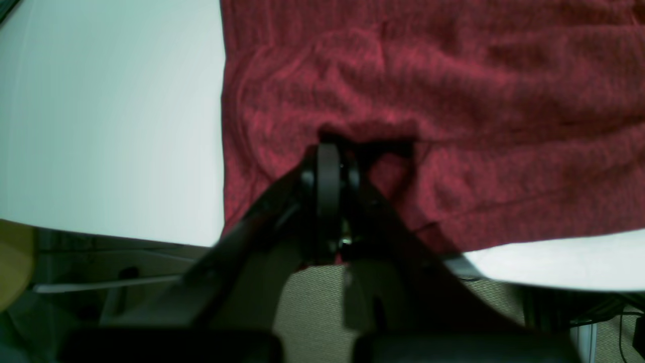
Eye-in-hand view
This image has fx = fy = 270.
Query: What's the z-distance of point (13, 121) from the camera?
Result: Approx. 18.0 cm
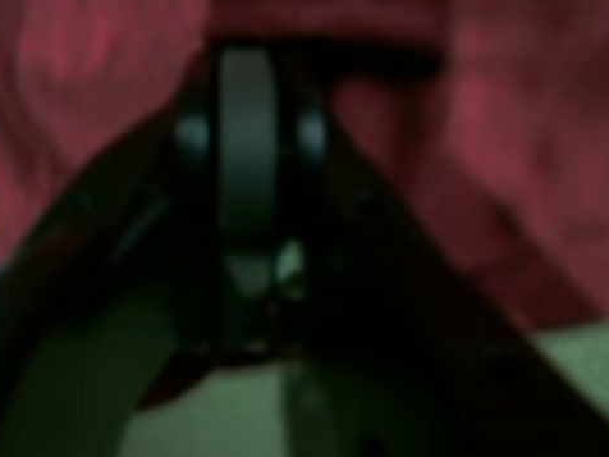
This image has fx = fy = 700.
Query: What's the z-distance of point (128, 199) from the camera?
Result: Approx. 8.4 cm
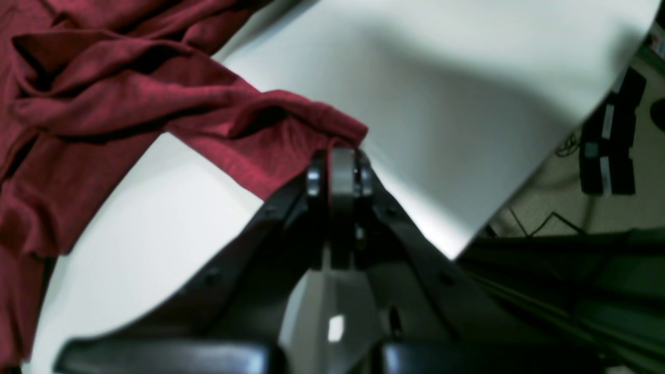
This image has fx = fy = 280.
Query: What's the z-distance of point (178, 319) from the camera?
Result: Approx. 5.0 cm
